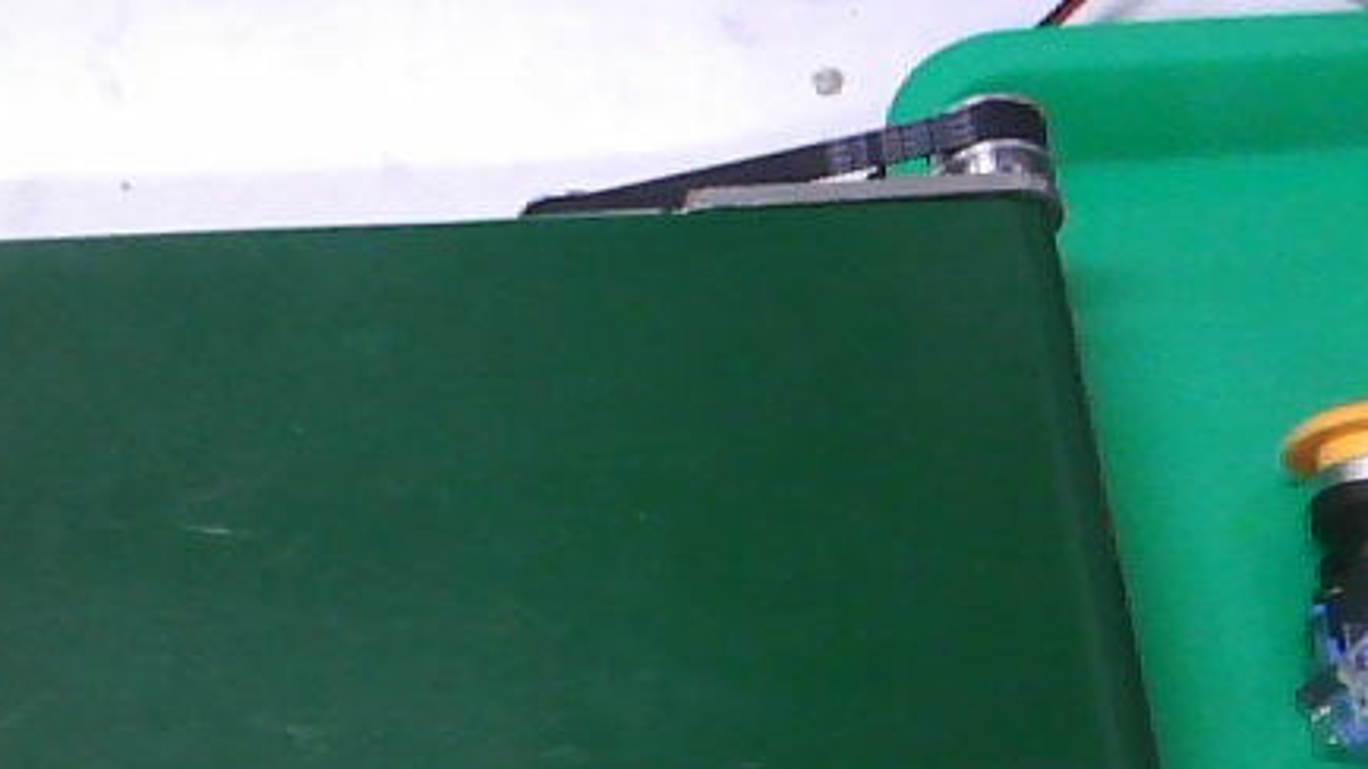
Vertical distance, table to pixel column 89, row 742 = 2.7 in
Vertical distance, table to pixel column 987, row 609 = 2.7 in
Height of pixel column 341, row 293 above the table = 2.7 in
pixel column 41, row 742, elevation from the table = 2.7 in
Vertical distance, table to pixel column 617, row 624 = 2.7 in
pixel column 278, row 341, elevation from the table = 2.7 in
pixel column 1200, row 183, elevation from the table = 0.0 in
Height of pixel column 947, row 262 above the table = 2.7 in
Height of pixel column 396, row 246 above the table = 2.7 in
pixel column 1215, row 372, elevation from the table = 0.0 in
